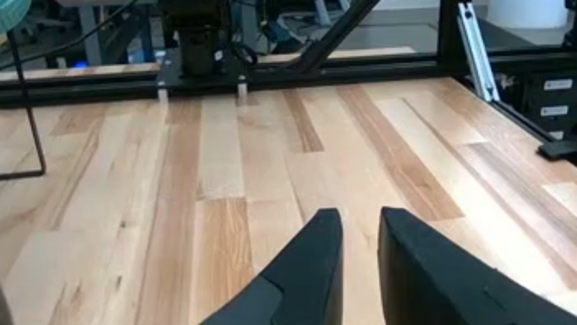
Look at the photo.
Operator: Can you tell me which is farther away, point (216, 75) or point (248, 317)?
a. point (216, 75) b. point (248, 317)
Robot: a.
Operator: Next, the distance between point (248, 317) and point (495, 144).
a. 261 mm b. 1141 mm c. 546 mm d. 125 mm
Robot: c.
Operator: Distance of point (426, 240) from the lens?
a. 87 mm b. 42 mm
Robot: a.
